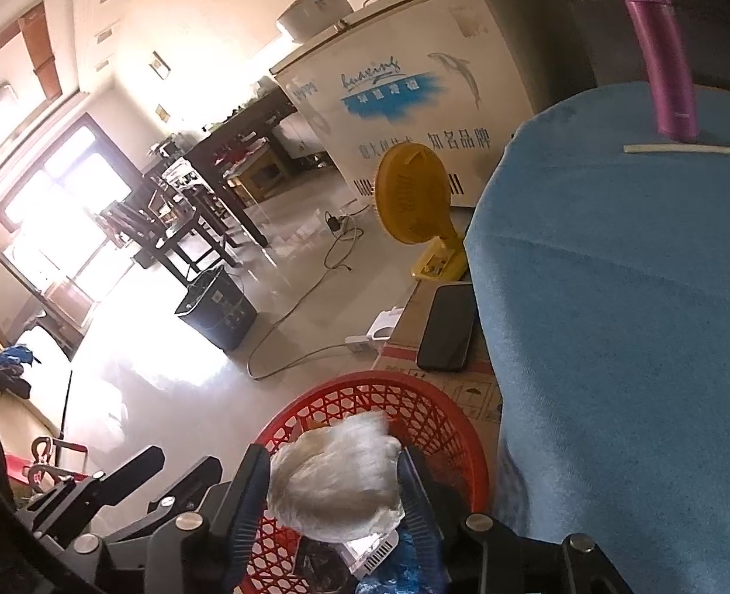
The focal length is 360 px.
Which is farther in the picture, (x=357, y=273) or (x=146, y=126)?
(x=146, y=126)

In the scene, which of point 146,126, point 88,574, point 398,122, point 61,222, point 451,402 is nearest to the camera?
point 88,574

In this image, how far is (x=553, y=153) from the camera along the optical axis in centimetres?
33.3

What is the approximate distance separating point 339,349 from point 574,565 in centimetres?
115.2

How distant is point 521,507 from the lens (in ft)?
0.557

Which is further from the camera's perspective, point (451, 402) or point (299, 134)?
point (299, 134)

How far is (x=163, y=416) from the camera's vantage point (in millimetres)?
1441

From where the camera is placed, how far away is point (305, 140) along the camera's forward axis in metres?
2.738

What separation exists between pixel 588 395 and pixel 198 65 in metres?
3.710

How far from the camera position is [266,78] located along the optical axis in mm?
2299

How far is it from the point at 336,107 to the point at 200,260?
5.338 feet

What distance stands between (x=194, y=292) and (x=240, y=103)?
2.166 m

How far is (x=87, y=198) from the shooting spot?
3635 mm

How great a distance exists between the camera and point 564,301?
0.681 feet

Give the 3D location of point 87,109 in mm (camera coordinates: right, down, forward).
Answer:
(-3694, -2879, 3358)

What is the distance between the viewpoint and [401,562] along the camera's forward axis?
0.179m

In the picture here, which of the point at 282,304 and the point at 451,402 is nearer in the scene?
the point at 451,402

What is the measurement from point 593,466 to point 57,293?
5210 mm

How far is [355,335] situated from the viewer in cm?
120.3

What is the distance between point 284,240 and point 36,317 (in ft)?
12.307

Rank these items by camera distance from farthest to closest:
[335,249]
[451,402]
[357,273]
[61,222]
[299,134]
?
[61,222] > [299,134] > [335,249] > [357,273] > [451,402]

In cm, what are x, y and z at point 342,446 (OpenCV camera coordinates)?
(-0.7, 5.0, 11.3)

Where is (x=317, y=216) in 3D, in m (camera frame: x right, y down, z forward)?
(-0.274, -0.485, 2.096)
